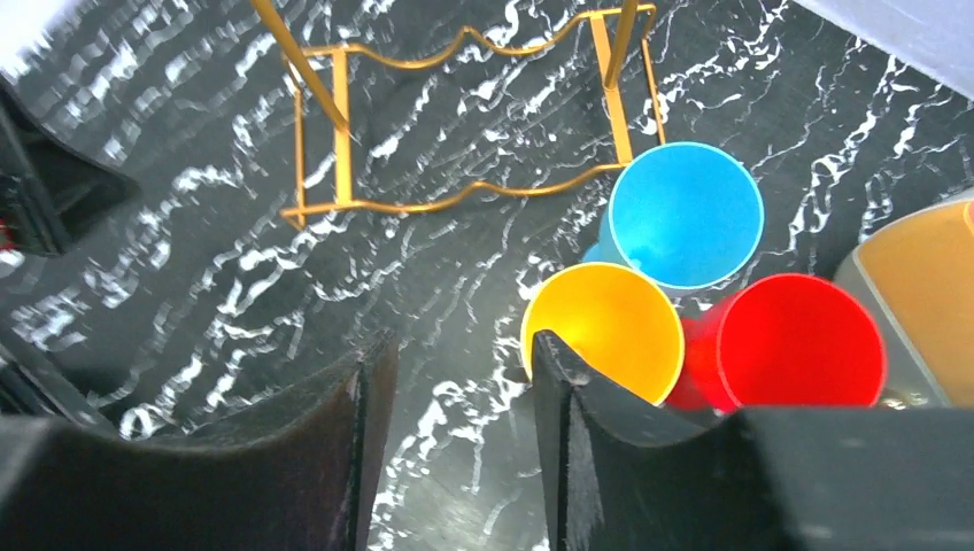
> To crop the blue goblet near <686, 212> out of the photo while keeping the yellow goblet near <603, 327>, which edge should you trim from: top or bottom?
Top.
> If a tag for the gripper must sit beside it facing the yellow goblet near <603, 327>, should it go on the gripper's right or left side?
Right.
